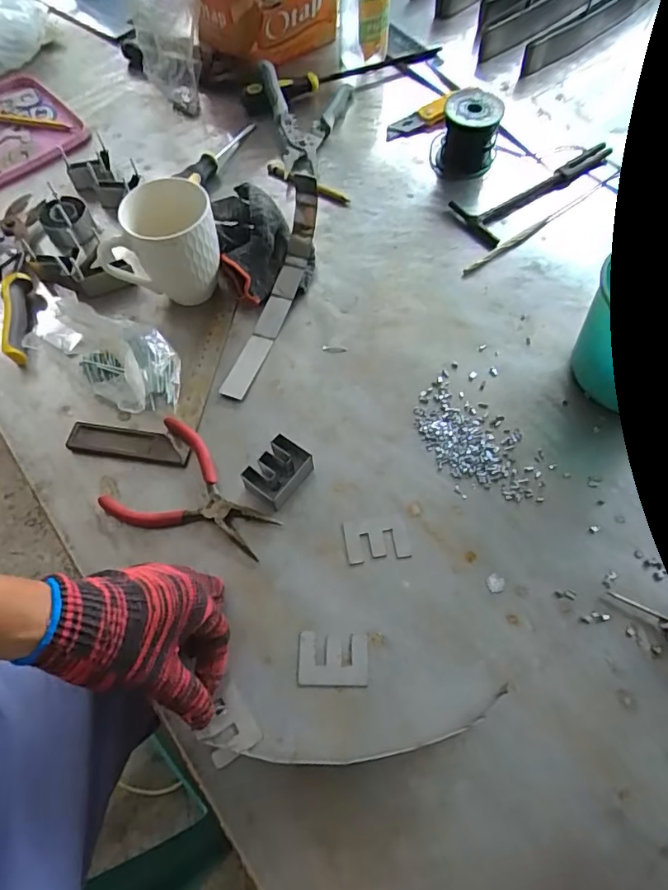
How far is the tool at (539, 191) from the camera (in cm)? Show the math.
Edges: (451, 213), (612, 149)
Actual span across the line of sight ≈ 20.9 cm
Apparent span = sqrt((612 - 451)^2 + (213 - 149)^2) = 173 px
Focal length ≈ 520 px
Distance = focal length * actual span / apparent span = 520 * 20.9 / 173 = 62.8 cm
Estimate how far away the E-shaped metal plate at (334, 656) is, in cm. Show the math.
Edges: (297, 659), (368, 659)
Actual span across the line of sight ≈ 5.5 cm
Apparent span = 368 - 297 = 71 px
Distance = focal length * actual span / apparent span = 520 * 5.5 / 71 = 40.3 cm
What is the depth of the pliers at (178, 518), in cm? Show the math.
Edges: (165, 425), (280, 523)
Actual span across the line of sight ≈ 13.3 cm
Apparent span = sqrt((280 - 165)^2 + (523 - 425)^2) = 151 px
Distance = focal length * actual span / apparent span = 520 * 13.3 / 151 = 45.8 cm
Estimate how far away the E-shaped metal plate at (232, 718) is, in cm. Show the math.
Edges: (222, 683), (260, 741)
Actual span across the line of sight ≈ 5.1 cm
Apparent span = sqrt((260 - 222)^2 + (741 - 683)^2) = 69 px
Distance = focal length * actual span / apparent span = 520 * 5.1 / 69 = 38.4 cm
